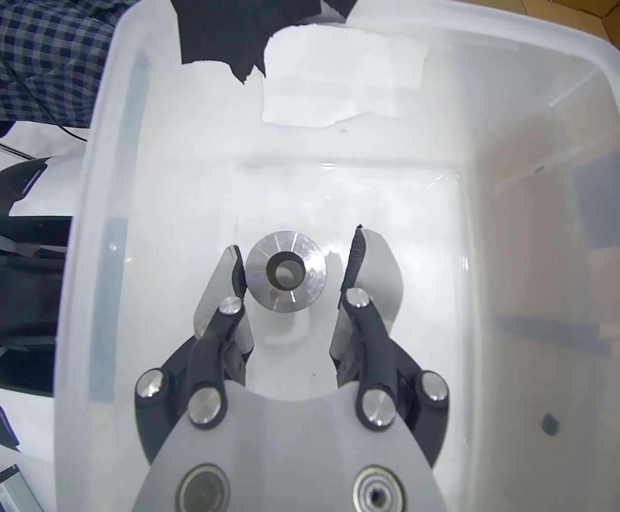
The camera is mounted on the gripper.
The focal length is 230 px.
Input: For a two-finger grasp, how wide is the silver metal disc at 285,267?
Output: 36 millimeters
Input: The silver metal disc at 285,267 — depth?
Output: 109 millimeters
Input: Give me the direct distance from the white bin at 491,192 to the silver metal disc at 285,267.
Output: 143 millimeters
